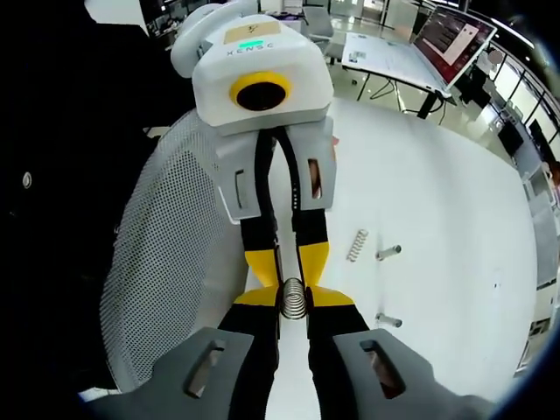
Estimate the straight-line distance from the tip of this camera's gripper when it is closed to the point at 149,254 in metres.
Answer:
0.160

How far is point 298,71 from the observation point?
0.206 ft

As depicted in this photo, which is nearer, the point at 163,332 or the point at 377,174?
the point at 163,332

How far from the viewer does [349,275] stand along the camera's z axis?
0.825 feet

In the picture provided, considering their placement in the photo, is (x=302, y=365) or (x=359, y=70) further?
(x=359, y=70)

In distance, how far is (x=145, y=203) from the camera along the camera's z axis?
0.155 meters

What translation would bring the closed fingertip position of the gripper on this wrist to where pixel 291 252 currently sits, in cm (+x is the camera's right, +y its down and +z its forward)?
(0.3, 0.7, 14.4)

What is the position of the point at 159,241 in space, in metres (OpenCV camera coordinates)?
(-0.145, 0.041, 0.173)

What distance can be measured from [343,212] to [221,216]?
0.191 m

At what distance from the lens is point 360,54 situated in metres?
0.300

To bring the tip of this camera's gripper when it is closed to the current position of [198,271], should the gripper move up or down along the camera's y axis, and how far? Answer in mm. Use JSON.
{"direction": "down", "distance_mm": 29}

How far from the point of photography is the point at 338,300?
0.085 m

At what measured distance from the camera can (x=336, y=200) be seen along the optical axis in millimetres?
302

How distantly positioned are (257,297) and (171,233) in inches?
6.11

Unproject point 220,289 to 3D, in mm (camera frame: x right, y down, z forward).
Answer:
(-101, 127, 250)

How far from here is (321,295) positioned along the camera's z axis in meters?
0.093

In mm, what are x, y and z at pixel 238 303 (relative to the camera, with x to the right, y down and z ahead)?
(-25, 50, 84)

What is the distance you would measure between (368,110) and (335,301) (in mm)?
481

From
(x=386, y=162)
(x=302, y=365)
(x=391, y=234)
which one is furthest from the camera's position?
(x=386, y=162)

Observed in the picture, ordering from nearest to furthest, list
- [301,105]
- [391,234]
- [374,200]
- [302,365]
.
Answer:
[301,105] → [302,365] → [391,234] → [374,200]

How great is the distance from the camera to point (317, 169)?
0.119 meters

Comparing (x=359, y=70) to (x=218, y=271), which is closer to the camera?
(x=218, y=271)

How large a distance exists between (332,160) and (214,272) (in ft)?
0.759

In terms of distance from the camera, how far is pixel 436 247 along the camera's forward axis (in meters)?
0.257

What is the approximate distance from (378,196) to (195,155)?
0.975ft

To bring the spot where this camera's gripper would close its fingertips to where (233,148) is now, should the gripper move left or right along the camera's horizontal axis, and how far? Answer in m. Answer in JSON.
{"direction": "left", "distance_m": 0.040}

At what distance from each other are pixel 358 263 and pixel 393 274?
65 mm
